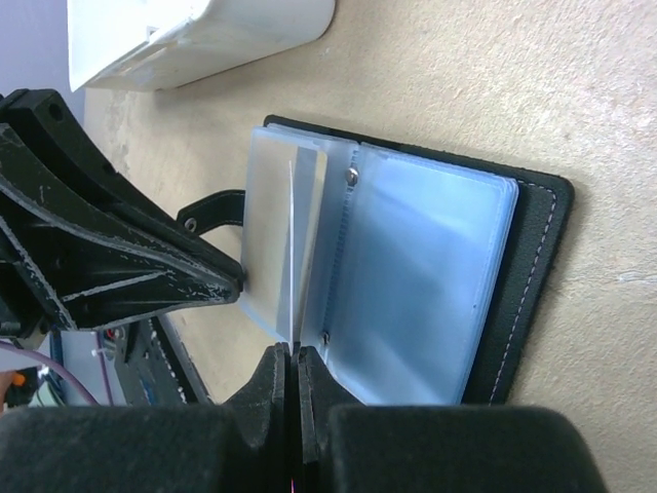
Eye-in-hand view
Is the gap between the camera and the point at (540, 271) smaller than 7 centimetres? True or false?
false

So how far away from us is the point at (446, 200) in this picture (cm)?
14 centimetres

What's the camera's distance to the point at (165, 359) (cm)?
37 centimetres

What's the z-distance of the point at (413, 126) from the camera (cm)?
16 centimetres

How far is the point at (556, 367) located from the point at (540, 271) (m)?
0.03 metres

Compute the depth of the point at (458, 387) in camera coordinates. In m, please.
0.14 metres

